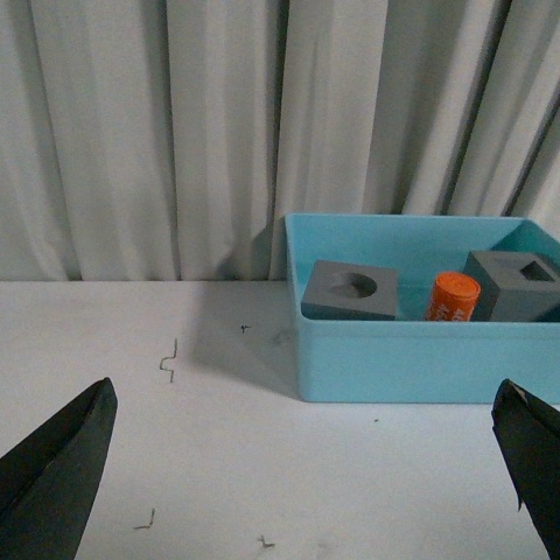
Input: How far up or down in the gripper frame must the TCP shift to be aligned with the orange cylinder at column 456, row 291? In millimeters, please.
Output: 157 mm down.
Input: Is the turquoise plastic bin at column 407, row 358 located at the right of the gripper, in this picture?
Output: Yes.
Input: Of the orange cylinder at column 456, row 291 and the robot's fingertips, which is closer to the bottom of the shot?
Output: The robot's fingertips.
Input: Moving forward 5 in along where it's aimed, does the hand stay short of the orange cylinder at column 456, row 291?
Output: Yes.
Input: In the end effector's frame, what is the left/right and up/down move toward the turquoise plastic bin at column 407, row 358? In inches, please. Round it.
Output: 5 in to the right, 8 in down.
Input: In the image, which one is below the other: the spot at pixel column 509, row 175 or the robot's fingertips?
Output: The robot's fingertips.
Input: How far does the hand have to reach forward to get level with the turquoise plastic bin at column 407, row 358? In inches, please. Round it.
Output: Approx. 10 in.
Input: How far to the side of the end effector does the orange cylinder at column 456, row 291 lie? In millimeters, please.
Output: 188 mm to the right.
